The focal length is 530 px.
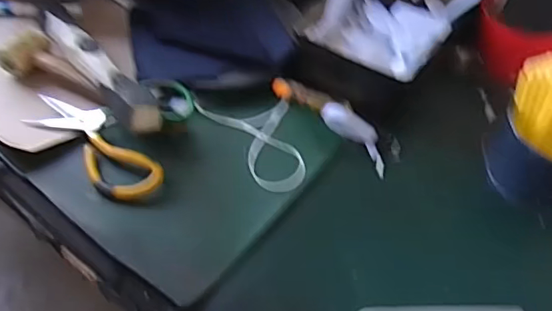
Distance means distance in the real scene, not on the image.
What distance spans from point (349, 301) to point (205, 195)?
6.70 inches

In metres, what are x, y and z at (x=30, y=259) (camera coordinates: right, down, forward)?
(-0.563, 0.238, 1.200)

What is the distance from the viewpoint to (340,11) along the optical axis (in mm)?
637

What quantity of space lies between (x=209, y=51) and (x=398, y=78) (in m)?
0.221

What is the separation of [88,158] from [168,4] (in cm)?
21.7

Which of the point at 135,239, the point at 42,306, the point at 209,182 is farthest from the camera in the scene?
the point at 42,306

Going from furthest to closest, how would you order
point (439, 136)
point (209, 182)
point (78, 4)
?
point (78, 4), point (439, 136), point (209, 182)

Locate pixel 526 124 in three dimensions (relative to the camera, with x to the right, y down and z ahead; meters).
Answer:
(0.229, -0.028, 0.491)

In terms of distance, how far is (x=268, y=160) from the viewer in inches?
21.47

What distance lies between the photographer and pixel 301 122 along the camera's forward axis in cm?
57.6

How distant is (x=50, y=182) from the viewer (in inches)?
20.40

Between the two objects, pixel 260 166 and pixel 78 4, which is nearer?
pixel 260 166

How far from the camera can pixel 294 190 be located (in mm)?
521

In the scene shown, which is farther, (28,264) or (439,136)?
(28,264)

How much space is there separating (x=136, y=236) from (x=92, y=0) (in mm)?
422

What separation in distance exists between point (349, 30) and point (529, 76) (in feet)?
0.718

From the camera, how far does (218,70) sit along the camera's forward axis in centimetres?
61.0

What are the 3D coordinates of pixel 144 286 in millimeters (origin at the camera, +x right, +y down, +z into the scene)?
(-113, 112, 450)

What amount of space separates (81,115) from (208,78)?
5.79 inches

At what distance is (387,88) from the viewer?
0.586m

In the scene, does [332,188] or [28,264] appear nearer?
[332,188]

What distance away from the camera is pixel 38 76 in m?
0.634

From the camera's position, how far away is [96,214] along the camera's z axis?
1.620ft
